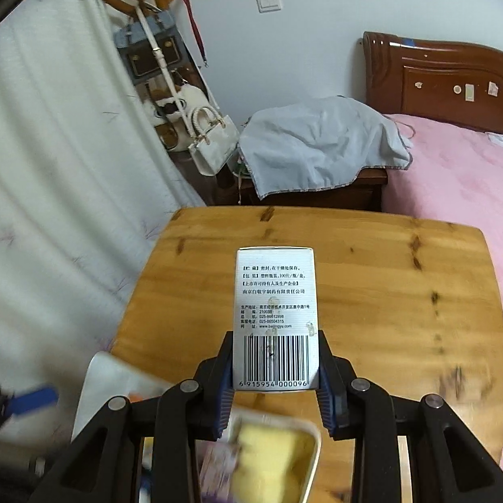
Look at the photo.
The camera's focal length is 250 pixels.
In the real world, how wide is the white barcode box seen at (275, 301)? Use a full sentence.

The span of the white barcode box seen at (275, 301) from edge to edge is 34 millimeters.

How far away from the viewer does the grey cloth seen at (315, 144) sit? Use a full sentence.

The camera depth at the grey cloth seen at (315, 144) is 685 millimeters.

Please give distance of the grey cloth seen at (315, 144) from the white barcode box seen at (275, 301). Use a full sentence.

A straight line from the grey cloth seen at (315, 144) to the white barcode box seen at (275, 301) would be 722 millimeters long.

